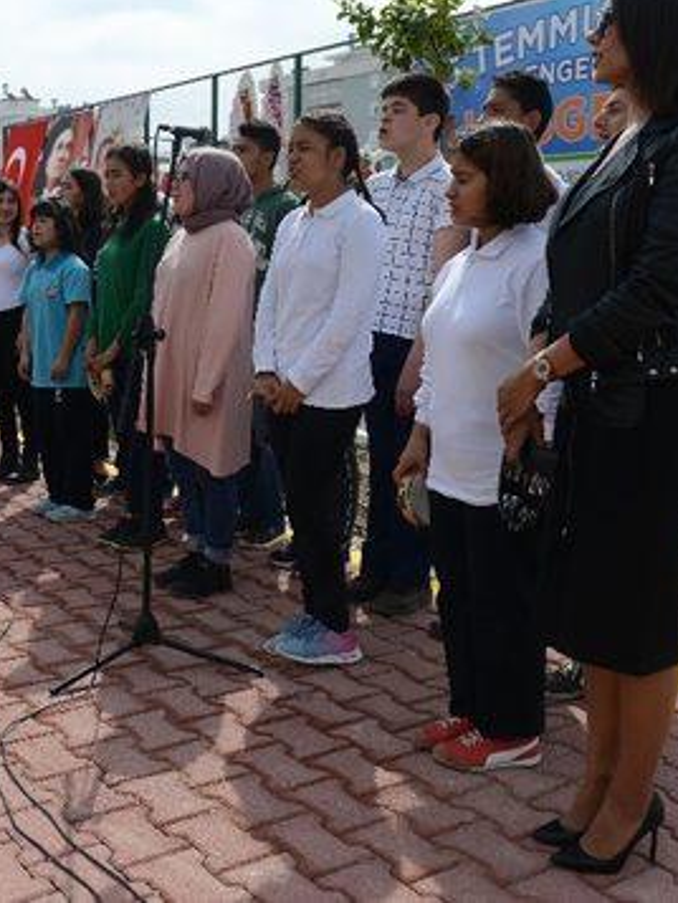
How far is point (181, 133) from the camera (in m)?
4.13
